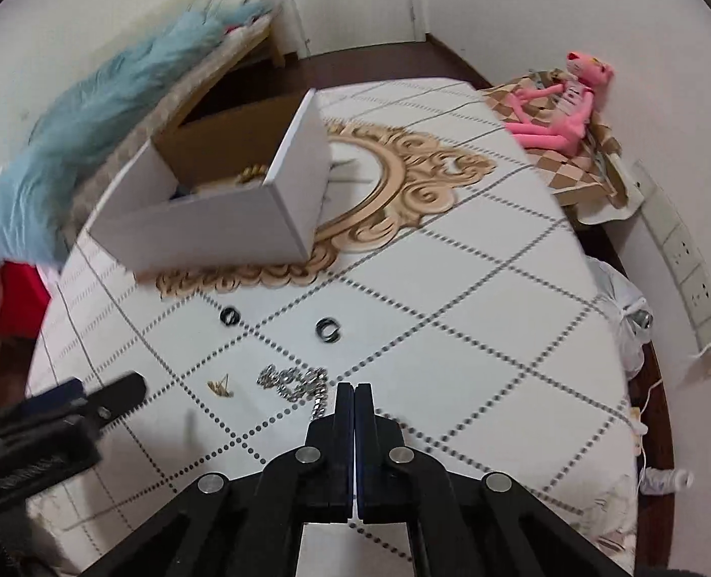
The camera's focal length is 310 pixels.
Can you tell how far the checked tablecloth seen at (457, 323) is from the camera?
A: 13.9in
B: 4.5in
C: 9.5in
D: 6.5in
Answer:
D
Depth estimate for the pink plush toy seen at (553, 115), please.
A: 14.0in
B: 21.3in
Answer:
B
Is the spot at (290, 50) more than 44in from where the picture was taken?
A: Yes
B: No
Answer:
A
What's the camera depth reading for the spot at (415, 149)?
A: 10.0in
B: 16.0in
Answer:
A
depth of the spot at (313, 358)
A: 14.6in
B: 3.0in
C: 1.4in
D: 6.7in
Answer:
D
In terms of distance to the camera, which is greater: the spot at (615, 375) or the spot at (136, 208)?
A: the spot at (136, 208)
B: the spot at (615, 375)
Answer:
A
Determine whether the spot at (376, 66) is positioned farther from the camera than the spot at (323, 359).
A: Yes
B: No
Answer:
A
